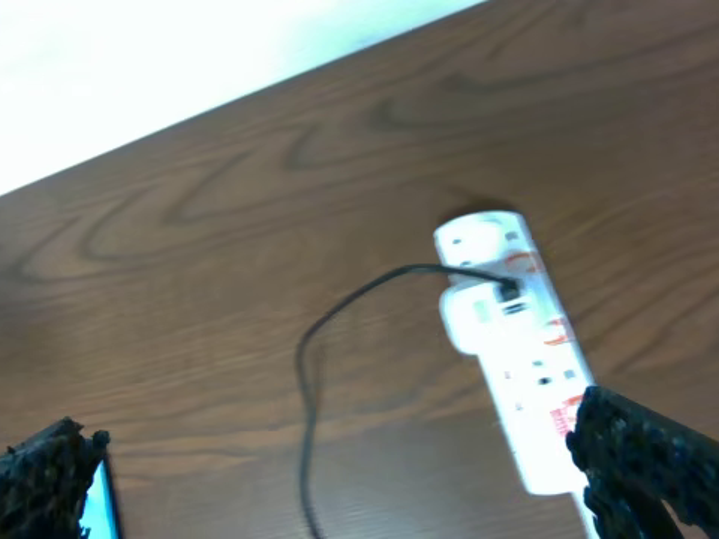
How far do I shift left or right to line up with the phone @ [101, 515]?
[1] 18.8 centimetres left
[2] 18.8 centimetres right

1

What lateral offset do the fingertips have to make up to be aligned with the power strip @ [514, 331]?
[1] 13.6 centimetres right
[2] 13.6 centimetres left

1

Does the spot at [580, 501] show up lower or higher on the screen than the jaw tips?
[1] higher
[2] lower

2

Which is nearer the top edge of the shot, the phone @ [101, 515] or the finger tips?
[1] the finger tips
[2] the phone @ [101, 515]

1

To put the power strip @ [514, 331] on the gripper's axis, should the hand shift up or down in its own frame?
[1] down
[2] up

1

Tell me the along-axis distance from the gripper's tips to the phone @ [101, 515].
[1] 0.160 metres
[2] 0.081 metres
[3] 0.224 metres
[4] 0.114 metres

3

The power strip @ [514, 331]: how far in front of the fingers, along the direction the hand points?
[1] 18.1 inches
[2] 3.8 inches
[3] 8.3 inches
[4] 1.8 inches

3

